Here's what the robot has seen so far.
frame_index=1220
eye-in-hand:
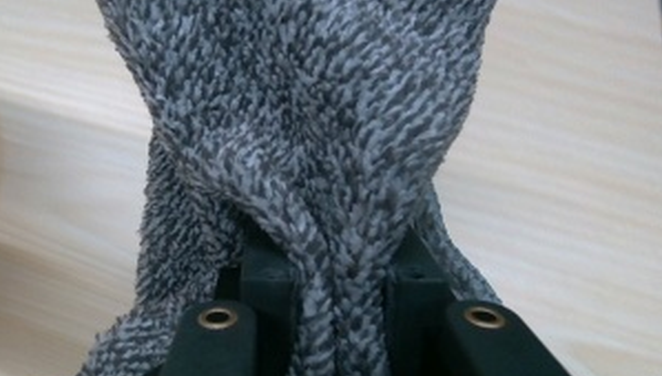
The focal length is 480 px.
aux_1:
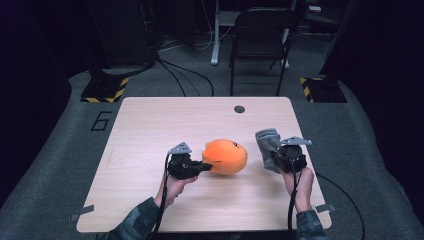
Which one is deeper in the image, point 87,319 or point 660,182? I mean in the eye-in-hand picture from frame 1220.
Point 660,182.

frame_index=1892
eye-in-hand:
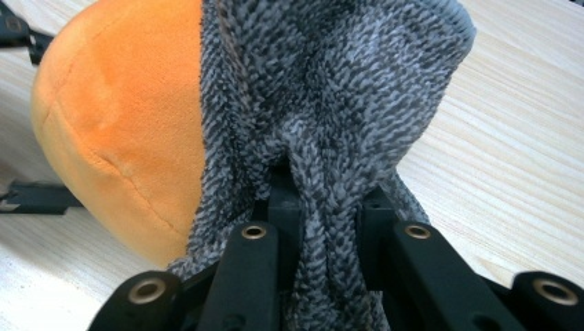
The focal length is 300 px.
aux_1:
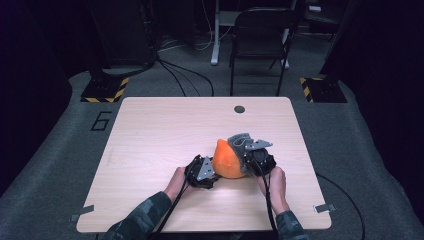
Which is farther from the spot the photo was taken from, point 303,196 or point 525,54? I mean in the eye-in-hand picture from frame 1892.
Point 525,54 is further away.

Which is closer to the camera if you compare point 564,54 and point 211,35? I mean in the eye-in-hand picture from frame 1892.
Point 211,35 is closer.

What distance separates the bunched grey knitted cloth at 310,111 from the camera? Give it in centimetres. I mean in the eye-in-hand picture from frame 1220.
About 8.0cm.

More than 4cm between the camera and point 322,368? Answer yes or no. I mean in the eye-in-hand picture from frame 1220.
yes

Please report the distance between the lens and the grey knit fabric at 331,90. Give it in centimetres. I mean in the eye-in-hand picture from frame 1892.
Maybe 7.6cm.

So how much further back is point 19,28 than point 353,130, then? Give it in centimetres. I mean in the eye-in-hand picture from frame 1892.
Around 7.0cm, I think.

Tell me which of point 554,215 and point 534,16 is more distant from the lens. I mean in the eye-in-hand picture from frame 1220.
Point 534,16 is further away.

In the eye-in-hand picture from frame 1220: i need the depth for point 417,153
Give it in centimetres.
It's 7.9cm away.

